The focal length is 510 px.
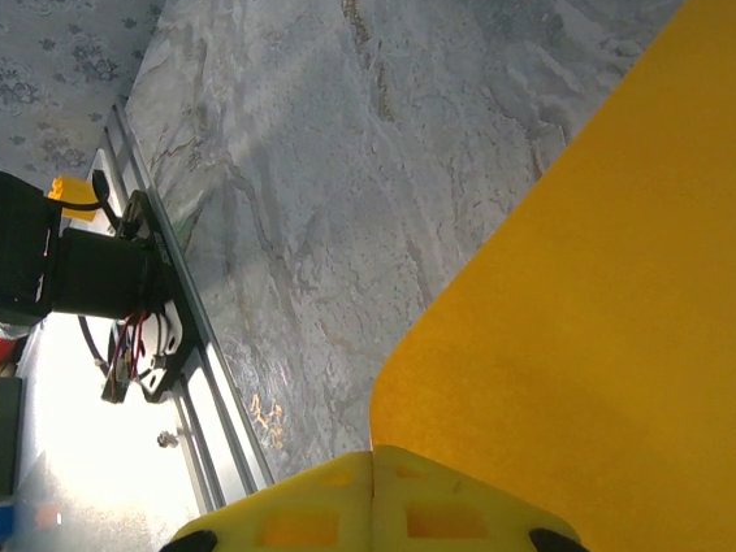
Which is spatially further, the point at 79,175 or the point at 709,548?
the point at 79,175

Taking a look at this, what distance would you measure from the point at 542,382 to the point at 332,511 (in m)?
0.10

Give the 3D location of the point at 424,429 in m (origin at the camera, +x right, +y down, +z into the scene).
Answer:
(0.019, 0.052, 0.172)

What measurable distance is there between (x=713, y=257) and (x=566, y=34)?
9.1 centimetres

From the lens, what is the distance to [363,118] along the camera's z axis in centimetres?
24.1

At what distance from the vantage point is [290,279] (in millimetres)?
262

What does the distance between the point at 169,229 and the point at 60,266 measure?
86mm

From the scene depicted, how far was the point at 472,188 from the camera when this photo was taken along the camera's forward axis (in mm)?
186

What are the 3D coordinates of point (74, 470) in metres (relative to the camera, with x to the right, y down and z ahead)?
(-0.276, 0.184, 0.471)

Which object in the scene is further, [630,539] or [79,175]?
[79,175]

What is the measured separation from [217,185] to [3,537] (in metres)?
0.57

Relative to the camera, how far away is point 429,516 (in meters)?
0.07

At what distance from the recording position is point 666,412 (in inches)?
4.90

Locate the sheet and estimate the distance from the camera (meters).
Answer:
[626,295], 0.136 meters

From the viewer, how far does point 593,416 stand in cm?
13.6

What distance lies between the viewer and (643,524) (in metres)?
0.12

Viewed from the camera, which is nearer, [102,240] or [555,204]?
[555,204]

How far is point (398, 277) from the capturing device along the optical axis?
0.21 meters
